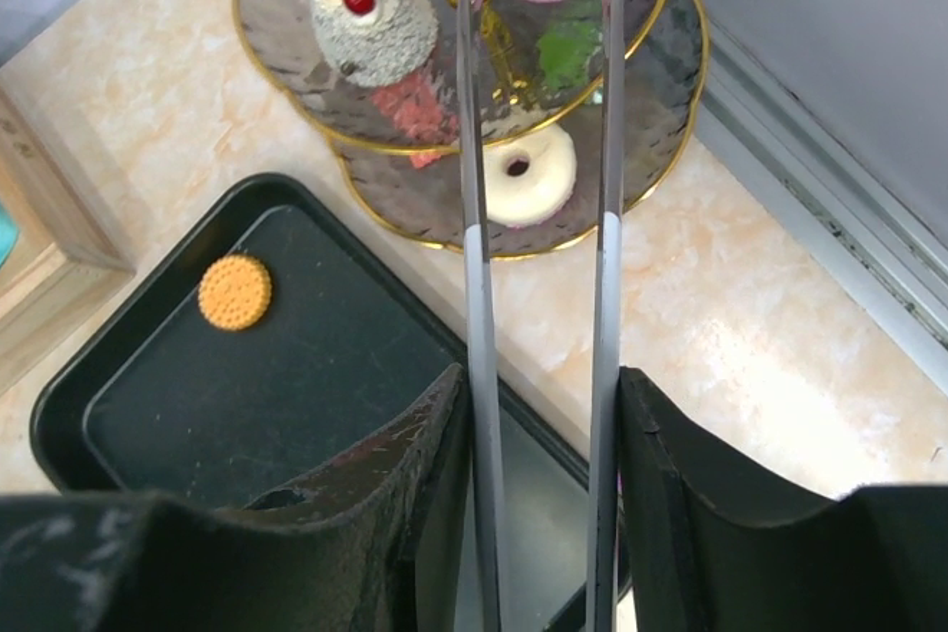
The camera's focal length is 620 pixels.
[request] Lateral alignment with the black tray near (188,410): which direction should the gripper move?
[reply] Left
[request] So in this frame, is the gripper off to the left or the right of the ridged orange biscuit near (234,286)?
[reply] Right
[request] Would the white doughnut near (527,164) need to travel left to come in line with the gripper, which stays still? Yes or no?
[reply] No
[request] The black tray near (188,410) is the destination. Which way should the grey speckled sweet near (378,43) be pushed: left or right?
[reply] Left
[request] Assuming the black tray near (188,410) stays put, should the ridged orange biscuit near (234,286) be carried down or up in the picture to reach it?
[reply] Down
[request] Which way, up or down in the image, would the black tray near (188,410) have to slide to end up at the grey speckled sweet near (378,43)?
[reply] Up
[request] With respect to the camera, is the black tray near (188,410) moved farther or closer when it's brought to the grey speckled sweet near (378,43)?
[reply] Closer
